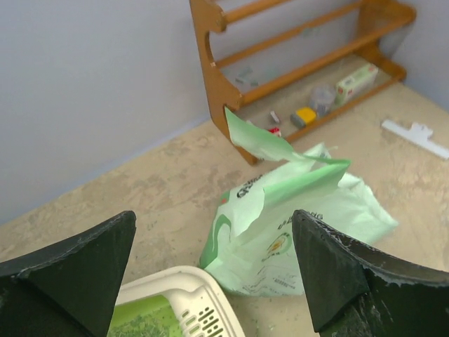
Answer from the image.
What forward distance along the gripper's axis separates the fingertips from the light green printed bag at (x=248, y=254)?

58 mm

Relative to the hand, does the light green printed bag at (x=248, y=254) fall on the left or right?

right

